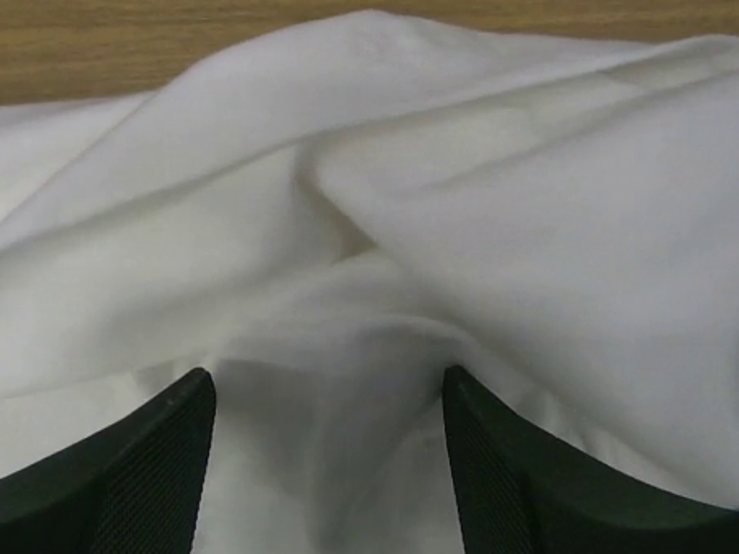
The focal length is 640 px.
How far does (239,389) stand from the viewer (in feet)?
0.52

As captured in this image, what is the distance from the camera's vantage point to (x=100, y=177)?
0.469ft

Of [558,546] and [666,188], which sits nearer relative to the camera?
[558,546]

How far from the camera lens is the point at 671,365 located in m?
0.14

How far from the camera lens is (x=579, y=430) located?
0.498ft

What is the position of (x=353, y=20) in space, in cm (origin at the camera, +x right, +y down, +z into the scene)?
(-0.4, -5.9, 14.8)

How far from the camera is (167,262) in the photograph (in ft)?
0.49

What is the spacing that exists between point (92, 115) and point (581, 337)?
12.7cm

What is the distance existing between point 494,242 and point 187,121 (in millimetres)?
72

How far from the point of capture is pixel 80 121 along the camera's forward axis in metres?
0.16

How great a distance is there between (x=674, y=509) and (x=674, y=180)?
0.286 ft

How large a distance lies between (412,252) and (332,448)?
0.174 feet

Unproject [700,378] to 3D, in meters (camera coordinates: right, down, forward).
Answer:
(0.070, 0.022, 0.137)

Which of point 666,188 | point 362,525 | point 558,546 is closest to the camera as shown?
point 558,546

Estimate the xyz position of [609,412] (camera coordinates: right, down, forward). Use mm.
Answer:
(53, 30, 141)

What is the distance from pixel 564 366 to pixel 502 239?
3.1 centimetres

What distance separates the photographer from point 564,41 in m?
0.16

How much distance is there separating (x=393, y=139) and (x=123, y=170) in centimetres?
6.1

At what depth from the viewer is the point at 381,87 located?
0.15 m

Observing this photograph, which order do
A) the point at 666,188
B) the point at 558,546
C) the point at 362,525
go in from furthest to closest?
the point at 362,525
the point at 666,188
the point at 558,546

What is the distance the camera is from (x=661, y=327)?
0.445ft

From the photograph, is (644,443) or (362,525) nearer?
(644,443)
